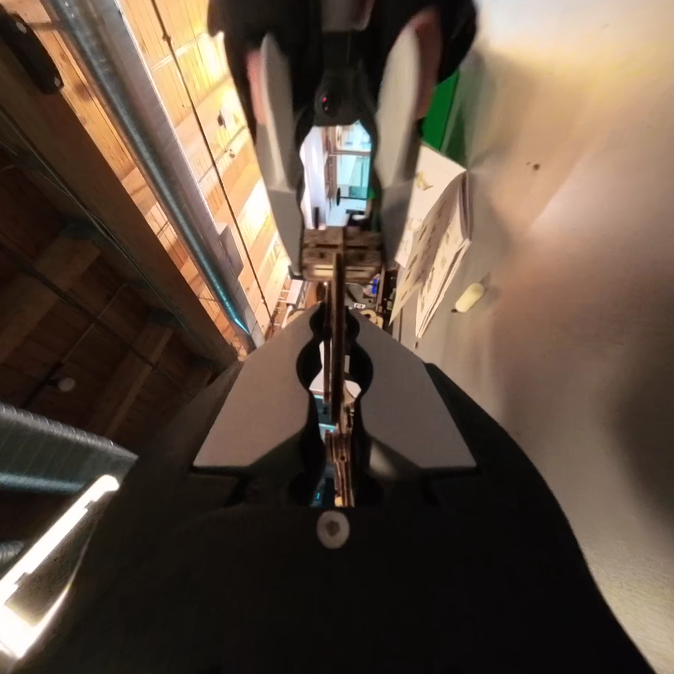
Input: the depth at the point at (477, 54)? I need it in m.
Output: Approximately 0.277m.
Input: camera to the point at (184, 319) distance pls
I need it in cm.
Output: Maybe 356.7cm.
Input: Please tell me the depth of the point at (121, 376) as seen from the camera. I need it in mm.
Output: About 3098mm.
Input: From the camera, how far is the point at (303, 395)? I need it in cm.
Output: 8.2cm or so.
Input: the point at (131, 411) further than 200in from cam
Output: No
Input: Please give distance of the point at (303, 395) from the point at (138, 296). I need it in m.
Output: About 3.989m.
